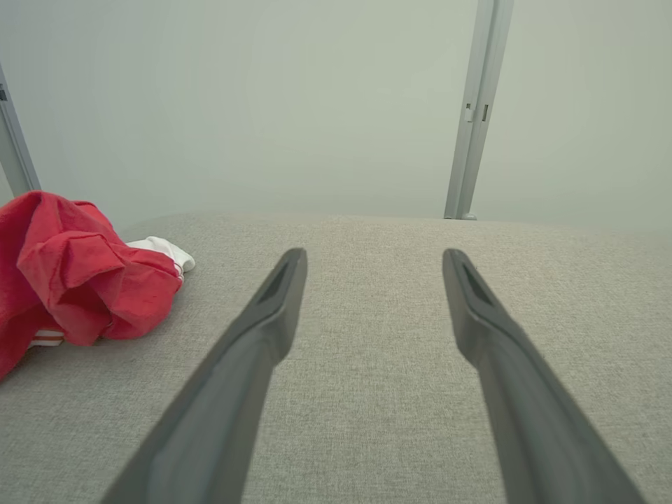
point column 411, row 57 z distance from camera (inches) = 26.4
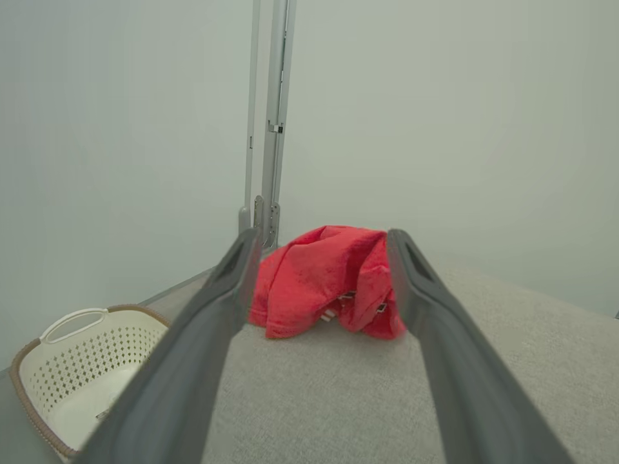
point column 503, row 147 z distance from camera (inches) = 27.8
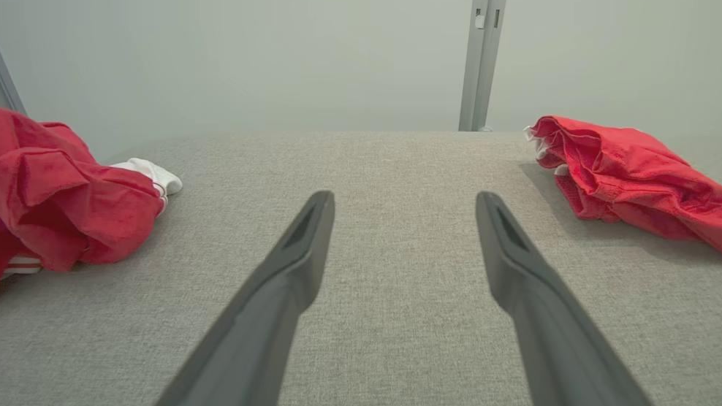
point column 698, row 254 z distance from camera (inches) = 10.4
